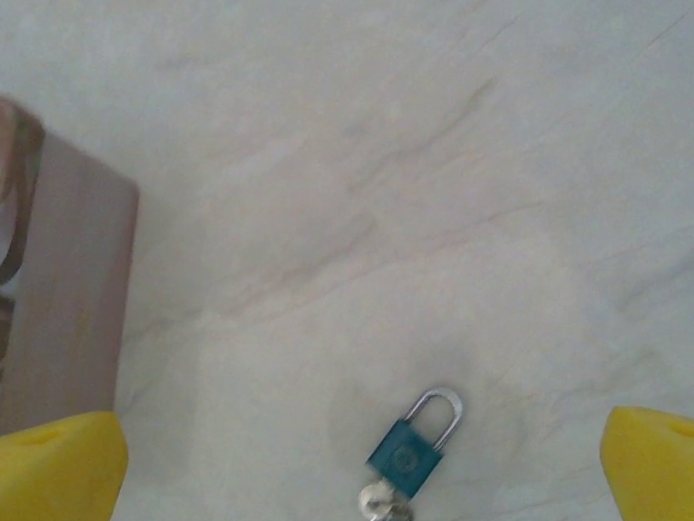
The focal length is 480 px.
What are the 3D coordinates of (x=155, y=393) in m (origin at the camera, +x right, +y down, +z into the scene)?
(-0.097, 0.067, 0.242)

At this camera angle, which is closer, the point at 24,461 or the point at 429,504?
the point at 24,461

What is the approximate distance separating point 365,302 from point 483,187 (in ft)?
0.27

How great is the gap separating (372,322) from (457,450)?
6.8 cm

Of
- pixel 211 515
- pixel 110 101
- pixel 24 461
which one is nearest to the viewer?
pixel 24 461

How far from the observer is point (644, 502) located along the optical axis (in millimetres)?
81

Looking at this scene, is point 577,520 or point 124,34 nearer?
point 577,520

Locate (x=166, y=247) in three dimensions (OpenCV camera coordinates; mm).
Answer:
(-97, -7, 258)

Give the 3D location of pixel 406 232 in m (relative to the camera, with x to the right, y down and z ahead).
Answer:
(0.030, -0.014, 0.236)

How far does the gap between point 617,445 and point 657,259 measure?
157 mm

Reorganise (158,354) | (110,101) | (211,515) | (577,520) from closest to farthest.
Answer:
(577,520)
(211,515)
(158,354)
(110,101)

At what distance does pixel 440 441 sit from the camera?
21.1 cm

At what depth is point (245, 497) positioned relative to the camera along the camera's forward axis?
223 millimetres

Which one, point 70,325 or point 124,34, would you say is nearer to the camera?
point 70,325

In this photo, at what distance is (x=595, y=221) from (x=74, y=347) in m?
0.25

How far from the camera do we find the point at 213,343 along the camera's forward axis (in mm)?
242

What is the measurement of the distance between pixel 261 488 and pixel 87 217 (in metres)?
0.15

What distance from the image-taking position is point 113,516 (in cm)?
23.2

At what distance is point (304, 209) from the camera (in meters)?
0.25

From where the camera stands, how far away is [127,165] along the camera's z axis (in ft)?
0.90

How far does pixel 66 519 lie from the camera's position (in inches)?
3.09

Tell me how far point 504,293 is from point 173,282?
6.63 inches

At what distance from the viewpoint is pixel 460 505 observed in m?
0.21
